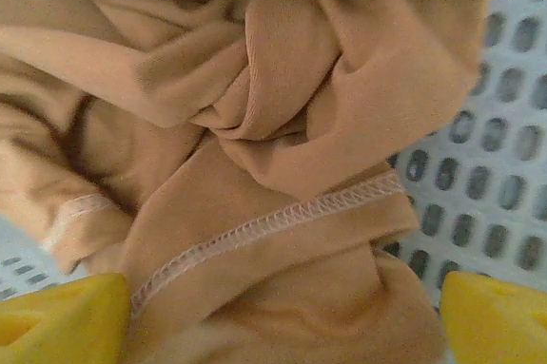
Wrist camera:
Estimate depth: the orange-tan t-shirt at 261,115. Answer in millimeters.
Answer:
~90mm
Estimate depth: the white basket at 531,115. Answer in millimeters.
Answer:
~111mm
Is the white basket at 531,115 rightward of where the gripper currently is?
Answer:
yes
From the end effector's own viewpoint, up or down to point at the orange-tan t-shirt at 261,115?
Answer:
up
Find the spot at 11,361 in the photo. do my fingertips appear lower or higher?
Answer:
higher
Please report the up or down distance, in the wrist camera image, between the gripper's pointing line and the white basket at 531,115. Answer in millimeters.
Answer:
up by 33mm
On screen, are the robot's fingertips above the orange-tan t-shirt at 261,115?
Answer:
no
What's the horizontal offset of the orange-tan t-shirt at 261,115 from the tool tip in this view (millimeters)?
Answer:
left by 6mm
